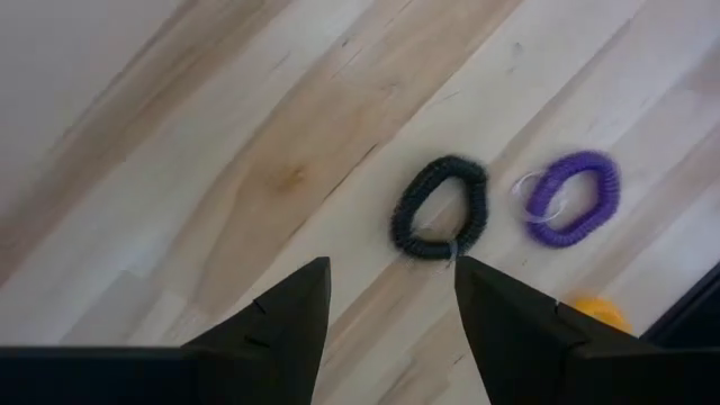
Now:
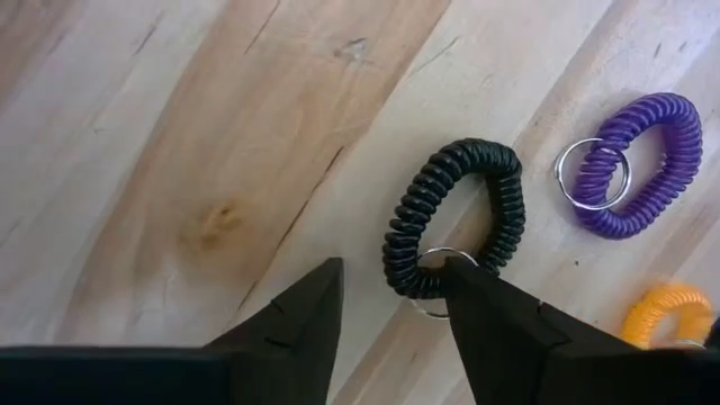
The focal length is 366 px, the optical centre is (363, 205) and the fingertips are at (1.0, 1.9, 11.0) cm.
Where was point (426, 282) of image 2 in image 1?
[415, 244]
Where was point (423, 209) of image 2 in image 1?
[418, 197]
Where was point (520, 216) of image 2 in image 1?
[484, 213]
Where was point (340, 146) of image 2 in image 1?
[374, 144]
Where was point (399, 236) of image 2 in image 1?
[402, 212]
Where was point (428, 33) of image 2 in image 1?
[439, 86]
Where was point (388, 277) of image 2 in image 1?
[390, 237]
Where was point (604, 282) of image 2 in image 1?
[544, 282]
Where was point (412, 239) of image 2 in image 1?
[409, 216]
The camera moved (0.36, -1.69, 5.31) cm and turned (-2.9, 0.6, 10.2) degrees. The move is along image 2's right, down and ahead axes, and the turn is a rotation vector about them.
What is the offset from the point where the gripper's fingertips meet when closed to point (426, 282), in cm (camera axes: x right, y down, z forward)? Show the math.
In image 1: (415, 244)
Lens distortion: small
Corrected for the turn = (415, 244) rotated by (2.9, -0.6, -10.2) degrees = (415, 216)
Disparity in y = 216 - 282 = -66 px
Pixels from centre = 216 - 205 = 11 px
Depth = (focal length * move down - pixels from centre * move ahead) / disparity = (366 * (-1.69) - 11 * 5.31) / (-66) = (-618.54 - 58.41) / (-66) = -676.95 / (-66) = 10.3 cm
Right of the camera = (x - centre x) * depth / focal length = (426 - 363) * 10.3 / 366 = 1.8 cm
Down from the camera = (y - centre y) * depth / focal length = (282 - 205) * 10.3 / 366 = 2.2 cm
Offset = (right, down, depth) - fingertips = (1.8, 2.2, 10.3) - (1.0, 1.9, 11.0) = (0.8, 0.3, -0.7) cm
Is that point where the fingertips would close? yes
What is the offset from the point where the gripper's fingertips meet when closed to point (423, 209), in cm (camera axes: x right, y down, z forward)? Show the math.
In image 1: (418, 197)
Lens distortion: small
Corrected for the turn = (418, 197) rotated by (2.9, -0.6, -10.2) degrees = (410, 169)
Disparity in y = 169 - 209 = -40 px
Pixels from centre = 169 - 205 = -36 px
Depth = (focal length * move down - pixels from centre * move ahead) / disparity = (366 * (-1.69) - (-36) * 5.31) / (-40) = (-618.54 - (-191.16)) / (-40) = -427.38 / (-40) = 10.7 cm
Right of the camera = (x - centre x) * depth / focal length = (423 - 363) * 10.7 / 366 = 1.8 cm
Down from the camera = (y - centre y) * depth / focal length = (209 - 205) * 10.7 / 366 = 0.1 cm
Offset = (right, down, depth) - fingertips = (1.8, 0.1, 10.7) - (1.0, 1.9, 11.0) = (0.8, -1.8, -0.3) cm
Is that point where the fingertips would close? maybe
